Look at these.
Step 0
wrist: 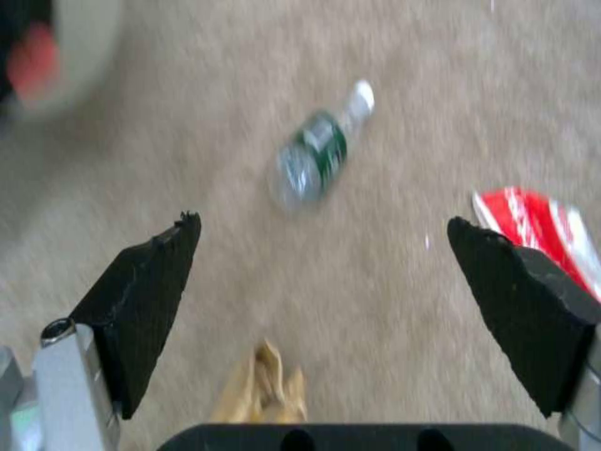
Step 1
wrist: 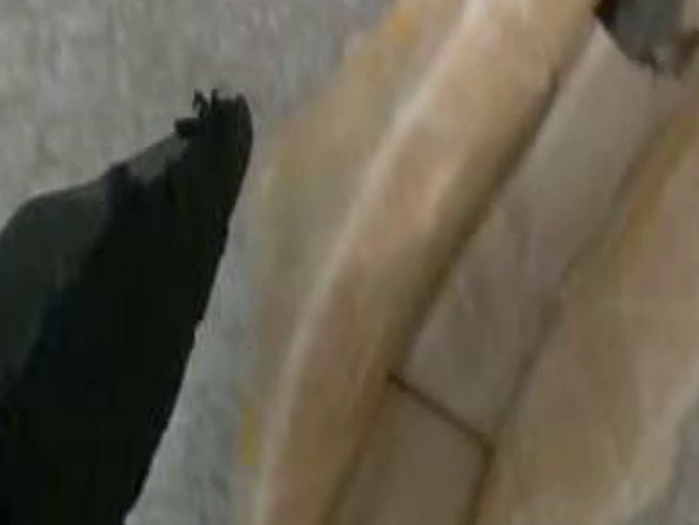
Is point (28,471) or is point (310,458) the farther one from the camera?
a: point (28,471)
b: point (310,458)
b: point (310,458)

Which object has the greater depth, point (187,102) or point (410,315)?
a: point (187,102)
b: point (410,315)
a: point (187,102)

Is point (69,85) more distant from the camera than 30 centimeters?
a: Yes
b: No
b: No

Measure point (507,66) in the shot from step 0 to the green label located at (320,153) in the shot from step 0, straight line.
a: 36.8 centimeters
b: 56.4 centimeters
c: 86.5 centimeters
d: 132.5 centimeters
a: 36.8 centimeters

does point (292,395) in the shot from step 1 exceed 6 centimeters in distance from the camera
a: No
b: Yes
b: Yes

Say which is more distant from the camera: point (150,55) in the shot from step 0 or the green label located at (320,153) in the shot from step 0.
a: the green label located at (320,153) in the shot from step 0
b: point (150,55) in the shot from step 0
b: point (150,55) in the shot from step 0

